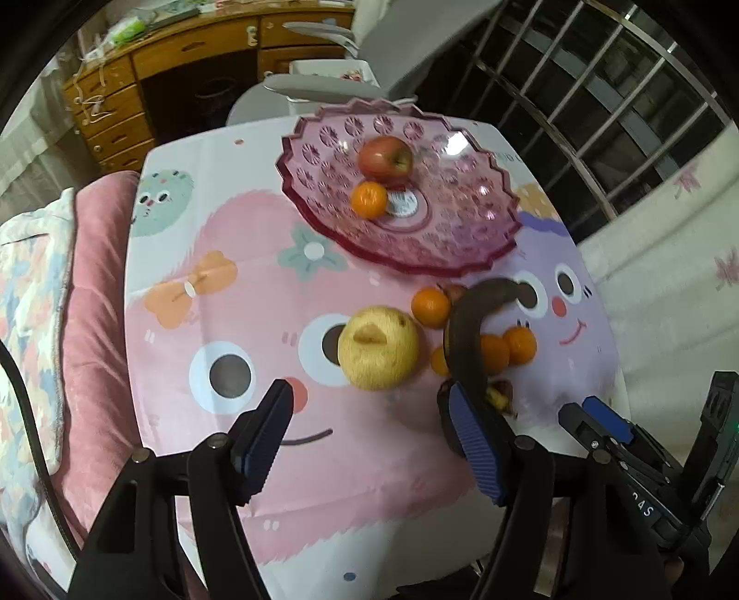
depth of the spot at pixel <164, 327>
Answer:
~232 millimetres
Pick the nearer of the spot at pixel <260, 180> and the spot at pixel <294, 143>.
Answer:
the spot at pixel <294, 143>
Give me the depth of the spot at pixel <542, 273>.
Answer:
~350 millimetres
